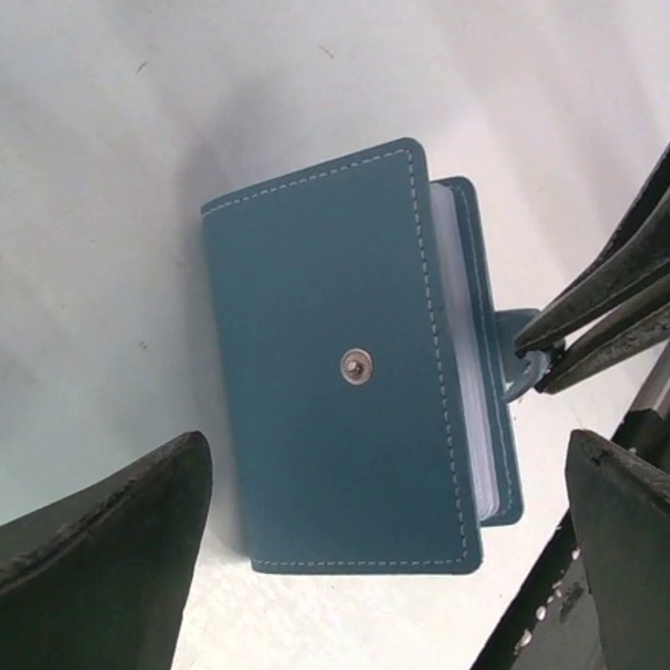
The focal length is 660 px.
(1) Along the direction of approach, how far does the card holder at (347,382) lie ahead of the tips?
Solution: About 2.0 centimetres, forward only.
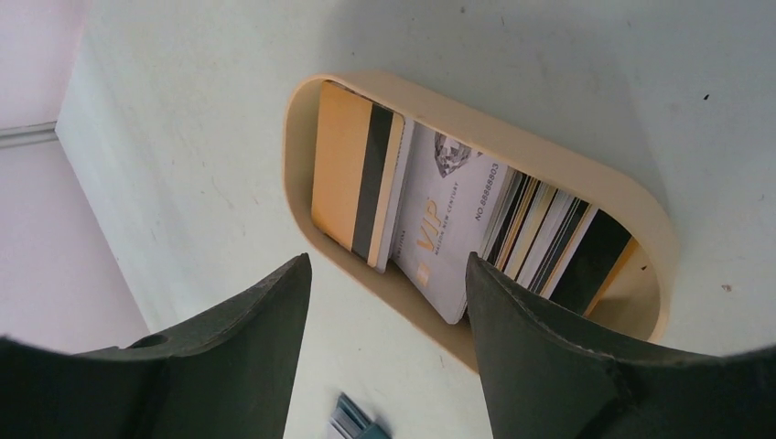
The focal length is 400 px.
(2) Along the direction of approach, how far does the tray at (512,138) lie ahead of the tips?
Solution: About 4.2 centimetres, forward only.
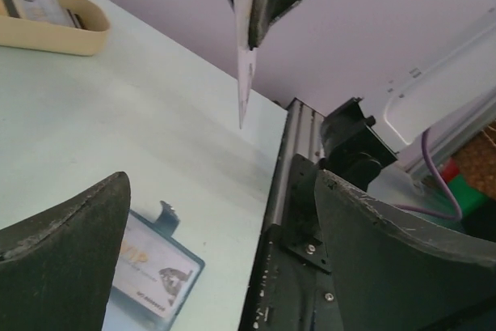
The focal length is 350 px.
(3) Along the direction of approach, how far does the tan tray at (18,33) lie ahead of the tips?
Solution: About 27.3 centimetres, forward only.
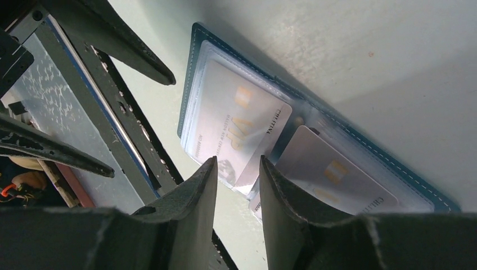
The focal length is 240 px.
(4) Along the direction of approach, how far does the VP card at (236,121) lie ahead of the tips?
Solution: About 1.7 centimetres, forward only.
